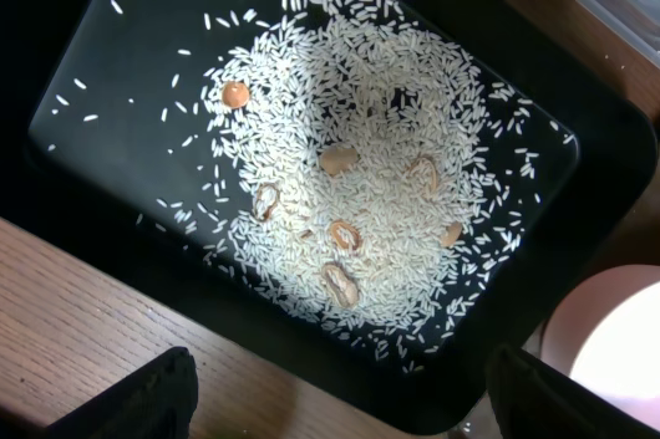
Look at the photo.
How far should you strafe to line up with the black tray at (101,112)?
left: 0.12 metres

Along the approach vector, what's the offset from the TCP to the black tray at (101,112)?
approx. 0.13 metres

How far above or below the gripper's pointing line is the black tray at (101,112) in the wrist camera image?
up: 0.04 metres

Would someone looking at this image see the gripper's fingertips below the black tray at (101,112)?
yes

